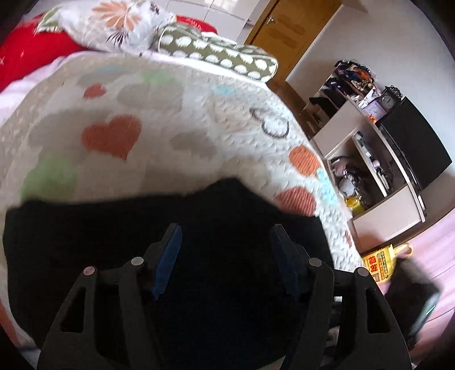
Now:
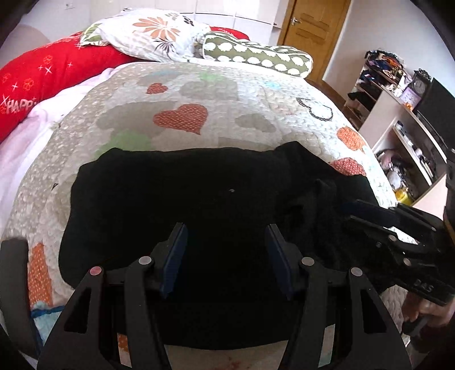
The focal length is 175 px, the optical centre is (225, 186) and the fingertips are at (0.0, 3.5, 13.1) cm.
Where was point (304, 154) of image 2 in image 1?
[246, 200]
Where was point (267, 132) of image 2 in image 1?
[205, 158]
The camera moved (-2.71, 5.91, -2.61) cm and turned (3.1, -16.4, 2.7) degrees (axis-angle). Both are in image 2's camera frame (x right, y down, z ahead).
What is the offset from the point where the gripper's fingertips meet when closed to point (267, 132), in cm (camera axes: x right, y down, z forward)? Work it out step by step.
Same point in image 1: (205, 158)
Lens distortion: too large to triangulate
Estimated depth ≈ 26.6 cm
Right of the camera ≈ 6.8 cm
Down from the camera ≈ -8.6 cm
From the fingertips = (right, down, depth) − fingertips = (6.8, -8.6, 26.6) − (0.0, 3.5, 13.1) = (6.8, -12.1, 13.5) cm
Between the fingers? no
